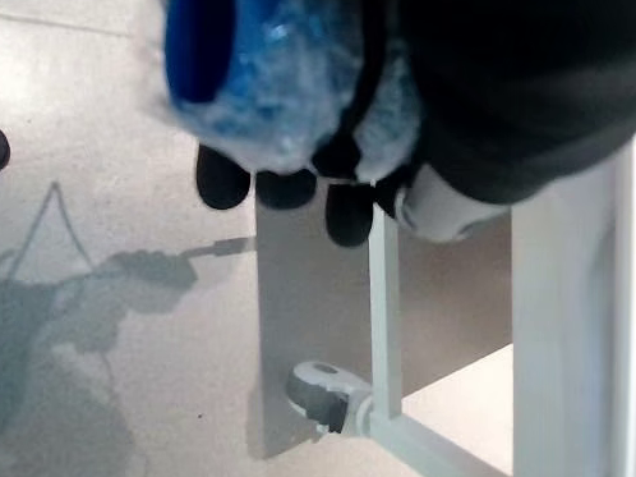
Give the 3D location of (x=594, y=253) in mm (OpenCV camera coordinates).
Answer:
(161, 9, 225)

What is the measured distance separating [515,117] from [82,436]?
2.024 feet

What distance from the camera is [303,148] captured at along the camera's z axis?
0.278 feet

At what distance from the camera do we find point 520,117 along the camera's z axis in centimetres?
6.2

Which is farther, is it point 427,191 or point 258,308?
point 258,308

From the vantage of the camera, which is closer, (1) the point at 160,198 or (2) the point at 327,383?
(1) the point at 160,198

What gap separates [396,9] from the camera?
0.254ft

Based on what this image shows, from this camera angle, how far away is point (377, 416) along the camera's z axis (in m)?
0.559

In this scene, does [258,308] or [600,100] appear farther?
[258,308]

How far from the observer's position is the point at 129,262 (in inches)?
21.03

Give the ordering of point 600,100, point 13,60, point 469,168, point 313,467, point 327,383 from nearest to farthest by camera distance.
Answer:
1. point 600,100
2. point 469,168
3. point 13,60
4. point 327,383
5. point 313,467

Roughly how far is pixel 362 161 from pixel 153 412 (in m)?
0.582

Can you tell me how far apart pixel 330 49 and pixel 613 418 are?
0.867ft

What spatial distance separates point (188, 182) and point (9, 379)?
310mm

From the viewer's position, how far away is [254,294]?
2.092 ft

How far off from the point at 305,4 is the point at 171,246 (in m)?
0.531

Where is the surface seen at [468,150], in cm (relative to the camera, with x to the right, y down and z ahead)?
(2.8, -1.7, 7.4)

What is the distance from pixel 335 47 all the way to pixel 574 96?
0.143 feet

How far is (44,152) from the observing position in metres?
0.481

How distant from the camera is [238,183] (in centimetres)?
13.0

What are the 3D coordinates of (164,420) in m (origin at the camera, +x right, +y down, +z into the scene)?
(-0.215, 0.253, 0.567)

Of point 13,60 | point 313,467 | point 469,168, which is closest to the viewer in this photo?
point 469,168

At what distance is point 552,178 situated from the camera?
75 millimetres
